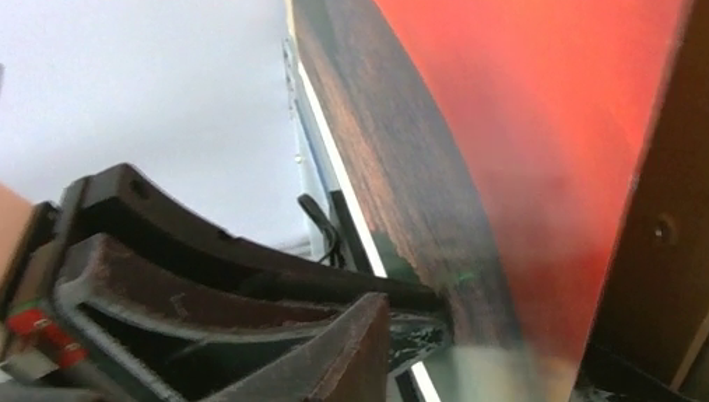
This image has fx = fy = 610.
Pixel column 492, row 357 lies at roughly 18.0 centimetres from the camera.
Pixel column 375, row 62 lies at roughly 25.7 centimetres from the camera.
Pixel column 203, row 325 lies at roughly 17.4 centimetres from the camera.
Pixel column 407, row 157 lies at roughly 23.8 centimetres from the camera.
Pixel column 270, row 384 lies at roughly 9.0 centimetres from the camera.
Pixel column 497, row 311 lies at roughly 16.6 centimetres from the camera.
